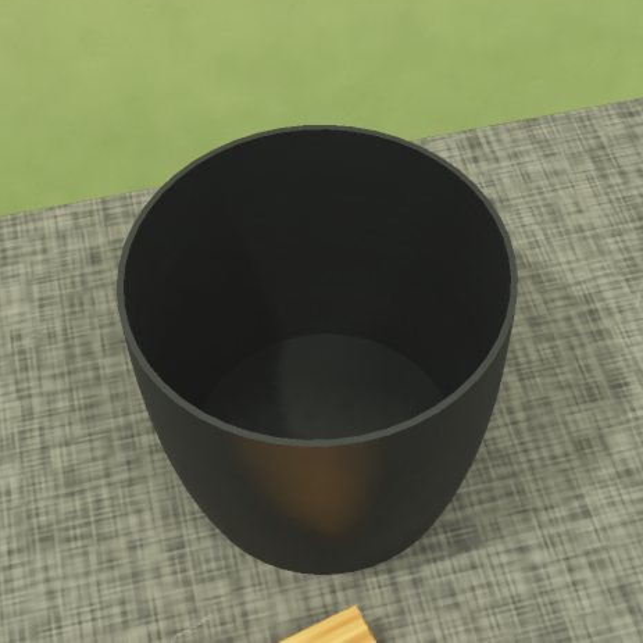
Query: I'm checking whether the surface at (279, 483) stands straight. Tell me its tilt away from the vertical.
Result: approximately 1°
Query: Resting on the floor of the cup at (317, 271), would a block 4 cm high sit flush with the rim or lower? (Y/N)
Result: Y
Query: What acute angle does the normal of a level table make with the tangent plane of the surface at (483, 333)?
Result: approximately 5°
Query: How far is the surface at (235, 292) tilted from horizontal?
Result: approximately 83°
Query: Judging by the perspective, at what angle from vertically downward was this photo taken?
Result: approximately 35°
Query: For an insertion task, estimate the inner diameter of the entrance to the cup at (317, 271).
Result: approximately 9 cm
